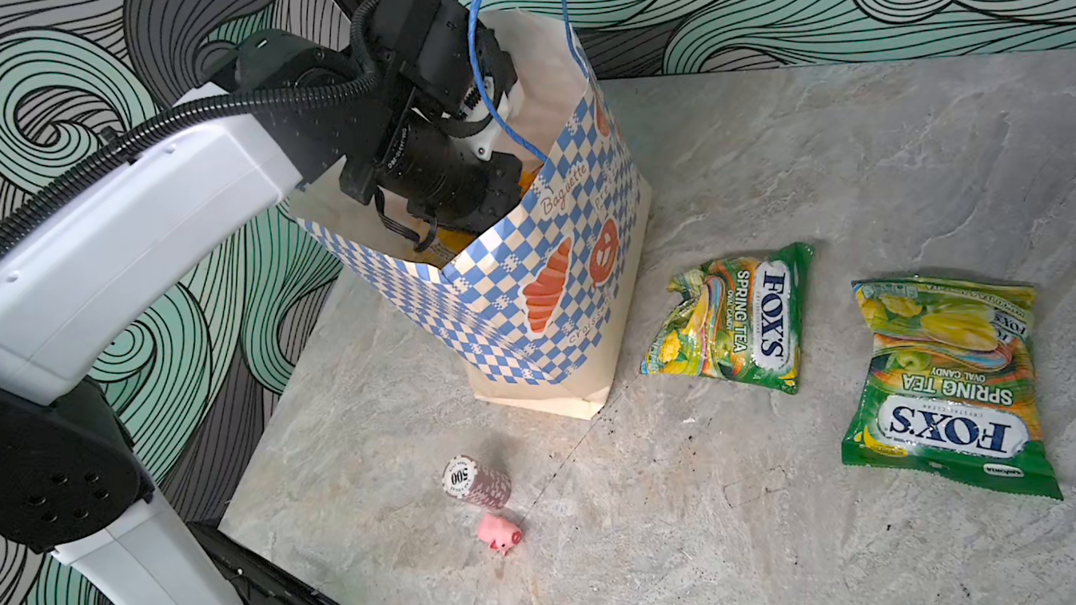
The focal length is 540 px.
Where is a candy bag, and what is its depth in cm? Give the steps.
Location: (947, 417)
Opposite edges: (951, 478), (965, 281)
Size in the image = √((965 - 951)² + (478 - 281)²) = 197 px
True size ≈ 15.1 cm
Depth = focal length · true size / size in the image = 540 · 15.1 / 197 = 41.4 cm
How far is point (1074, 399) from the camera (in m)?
0.413
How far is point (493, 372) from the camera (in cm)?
50.3
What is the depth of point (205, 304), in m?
0.728
